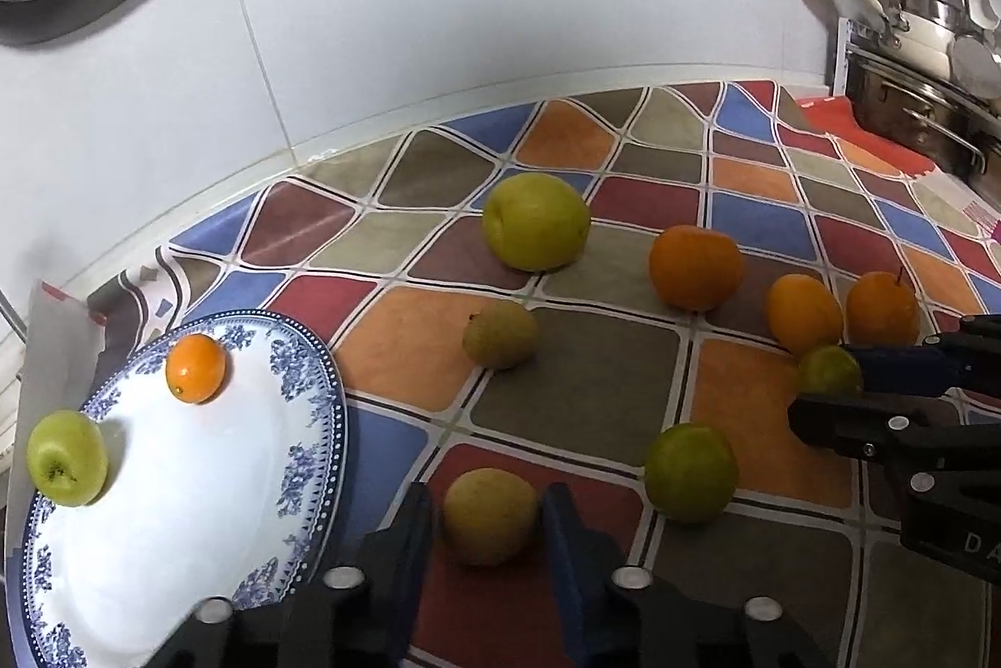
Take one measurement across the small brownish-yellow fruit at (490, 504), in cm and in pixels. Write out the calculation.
Physical size ≈ 2.8 cm
Endpoints: (490, 467), (490, 567)
Size in pixels = 567 - 467 = 100 px
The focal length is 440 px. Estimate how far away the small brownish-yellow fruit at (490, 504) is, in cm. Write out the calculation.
Distance = focal length · physical size / size in pixels = 440 · 2.8 / 100 = 12.3 cm
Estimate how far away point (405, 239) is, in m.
0.26
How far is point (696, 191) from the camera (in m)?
0.26
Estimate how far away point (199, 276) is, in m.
0.27
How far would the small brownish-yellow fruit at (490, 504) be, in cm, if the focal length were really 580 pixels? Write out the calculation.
Distance = focal length · physical size / size in pixels = 580 · 2.8 / 100 = 16.2 cm
